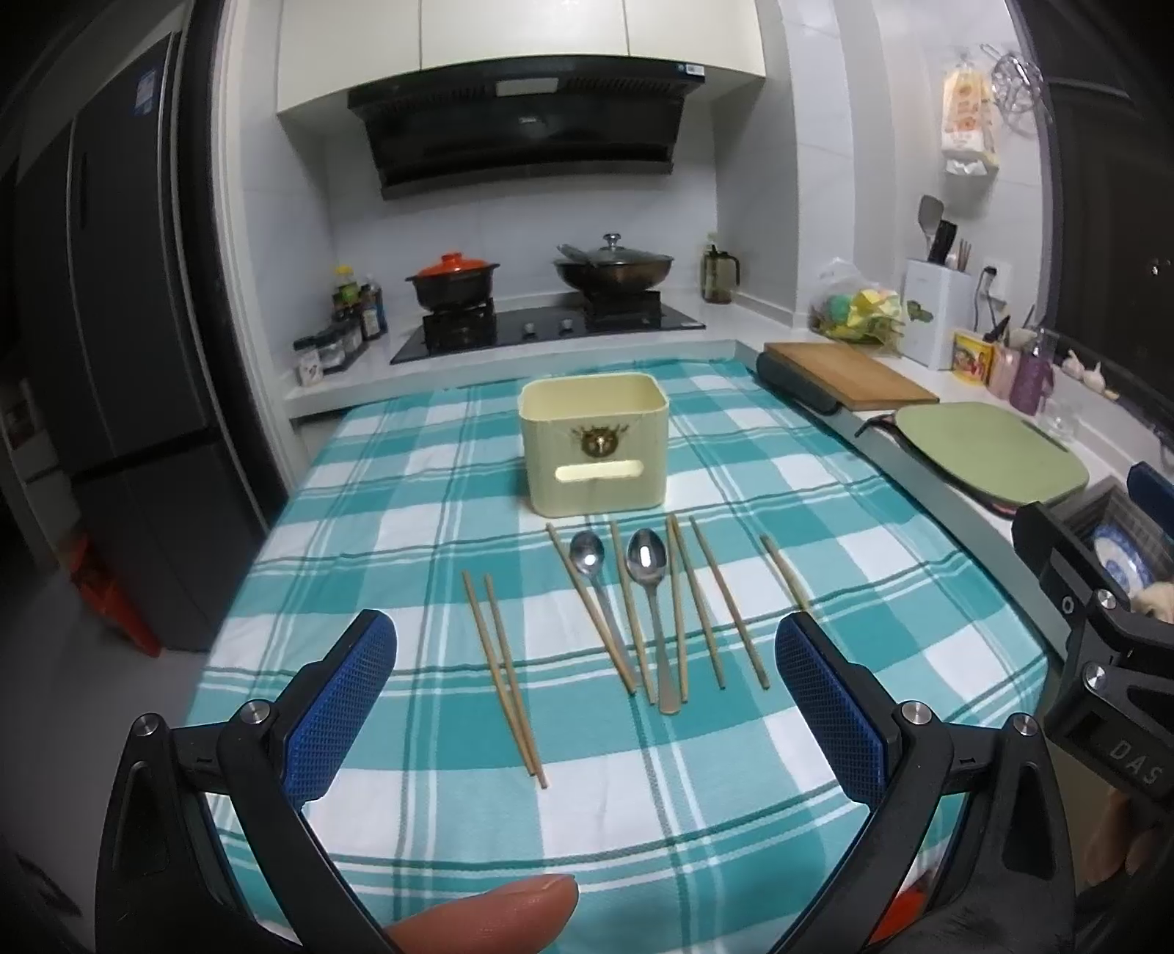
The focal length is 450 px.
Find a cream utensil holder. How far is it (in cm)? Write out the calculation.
Location: (593, 432)
Edge pixels: (524, 450), (667, 437)
Apparent size = sqrt((667 - 524)**2 + (450 - 437)**2) = 144 px
Actual size ~ 15.3 cm
Depth = focal length * actual size / apparent size = 450 * 15.3 / 144 = 47.8 cm
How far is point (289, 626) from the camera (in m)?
0.377
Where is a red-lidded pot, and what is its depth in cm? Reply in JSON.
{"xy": [454, 282], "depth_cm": 98.9}
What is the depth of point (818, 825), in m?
0.202
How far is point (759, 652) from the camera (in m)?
0.338
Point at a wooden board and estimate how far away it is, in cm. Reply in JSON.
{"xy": [845, 372], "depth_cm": 67.6}
